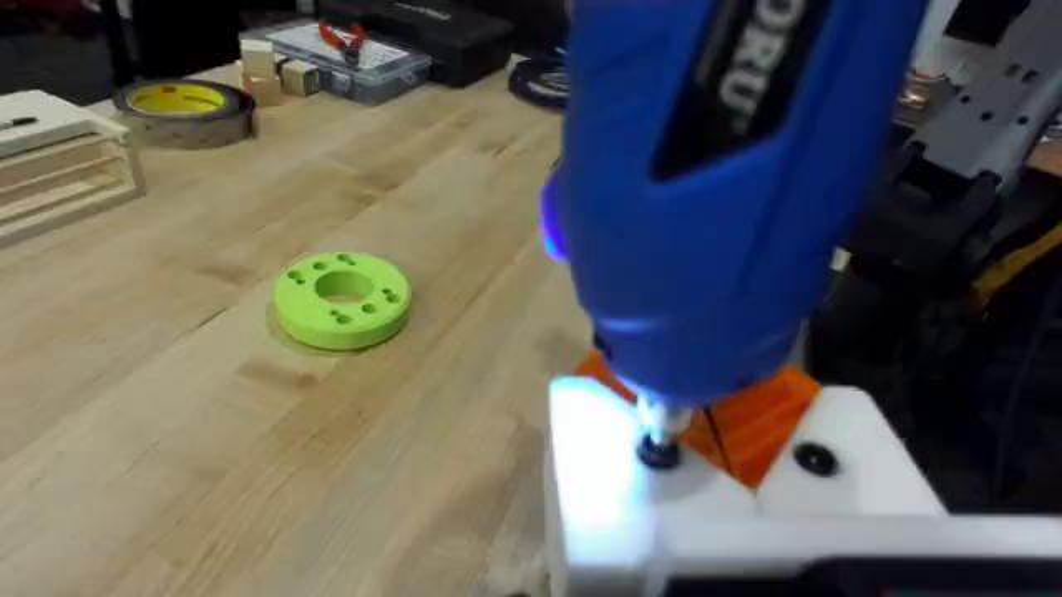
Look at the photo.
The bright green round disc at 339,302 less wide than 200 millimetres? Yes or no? Yes
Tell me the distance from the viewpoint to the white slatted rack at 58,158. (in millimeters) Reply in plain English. It's roughly 442 millimetres from the lens.
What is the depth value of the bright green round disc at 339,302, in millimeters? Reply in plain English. Depth: 419 millimetres.
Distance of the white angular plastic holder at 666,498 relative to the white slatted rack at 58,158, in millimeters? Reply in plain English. Roughly 512 millimetres.
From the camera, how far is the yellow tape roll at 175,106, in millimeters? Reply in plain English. That's 583 millimetres.
